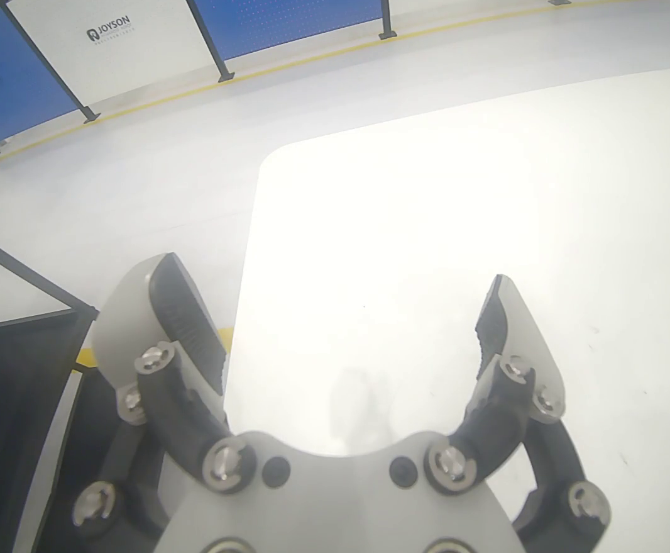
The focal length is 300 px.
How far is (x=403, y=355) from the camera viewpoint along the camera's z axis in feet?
0.801

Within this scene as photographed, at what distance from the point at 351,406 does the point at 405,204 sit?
220 mm

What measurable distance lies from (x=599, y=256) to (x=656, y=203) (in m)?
0.096

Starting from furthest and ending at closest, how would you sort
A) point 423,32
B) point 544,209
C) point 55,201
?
point 423,32 > point 55,201 > point 544,209

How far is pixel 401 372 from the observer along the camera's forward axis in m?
0.237

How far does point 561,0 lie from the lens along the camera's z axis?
2.128m

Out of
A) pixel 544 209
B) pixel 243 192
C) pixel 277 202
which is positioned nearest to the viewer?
pixel 544 209

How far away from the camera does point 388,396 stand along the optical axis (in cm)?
23.0

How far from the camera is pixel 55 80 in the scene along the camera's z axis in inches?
94.17

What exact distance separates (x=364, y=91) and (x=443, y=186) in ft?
6.395

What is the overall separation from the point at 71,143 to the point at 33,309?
1.888 meters

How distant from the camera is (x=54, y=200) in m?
2.071

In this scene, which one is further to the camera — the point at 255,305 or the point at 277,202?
the point at 277,202

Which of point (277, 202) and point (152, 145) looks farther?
point (152, 145)

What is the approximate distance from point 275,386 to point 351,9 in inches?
117.75

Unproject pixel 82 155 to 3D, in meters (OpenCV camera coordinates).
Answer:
(-2.076, -0.985, 2.389)

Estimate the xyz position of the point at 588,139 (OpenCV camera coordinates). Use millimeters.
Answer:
(301, -162, 325)

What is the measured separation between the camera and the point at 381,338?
257 millimetres

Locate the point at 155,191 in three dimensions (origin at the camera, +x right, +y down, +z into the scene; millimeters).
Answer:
(-1107, -522, 1840)

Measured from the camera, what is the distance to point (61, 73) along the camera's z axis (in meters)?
2.359

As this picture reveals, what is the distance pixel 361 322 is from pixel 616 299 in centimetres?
21.0

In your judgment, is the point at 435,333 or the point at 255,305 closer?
the point at 435,333

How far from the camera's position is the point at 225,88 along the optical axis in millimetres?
2519
